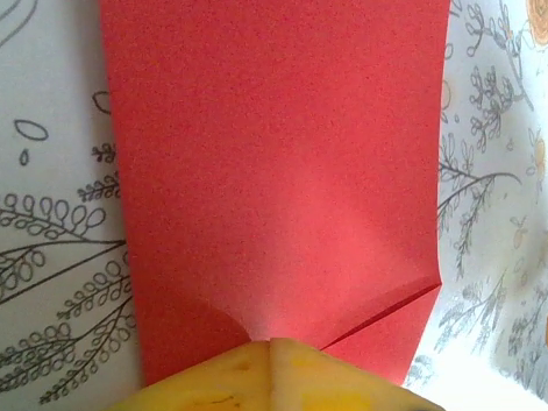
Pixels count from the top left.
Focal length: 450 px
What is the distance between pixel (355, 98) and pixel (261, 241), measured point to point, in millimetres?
42mm.
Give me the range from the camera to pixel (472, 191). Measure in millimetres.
162mm.
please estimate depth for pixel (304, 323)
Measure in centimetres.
10.2cm.
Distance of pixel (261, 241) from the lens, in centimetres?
9.0cm.
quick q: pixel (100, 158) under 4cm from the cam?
No.
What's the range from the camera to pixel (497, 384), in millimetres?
195mm.
